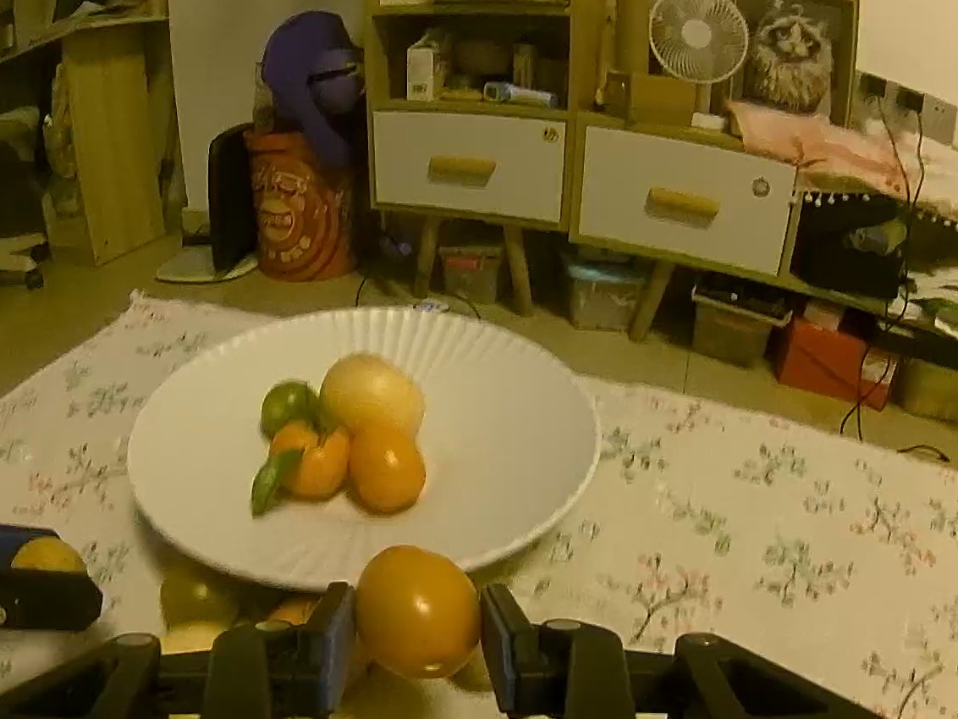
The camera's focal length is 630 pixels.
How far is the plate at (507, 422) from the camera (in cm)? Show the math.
Real span ≈ 20.8 cm
Edge pixels: (127, 472), (598, 420)
Apparent span = √((598 - 127)² + (472 - 420)²) = 474 px
Depth = focal length · real span / apparent span = 630 · 20.8 / 474 = 27.6 cm
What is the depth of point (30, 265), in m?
1.503
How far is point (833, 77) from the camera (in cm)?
85.3
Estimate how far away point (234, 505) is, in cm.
26.3
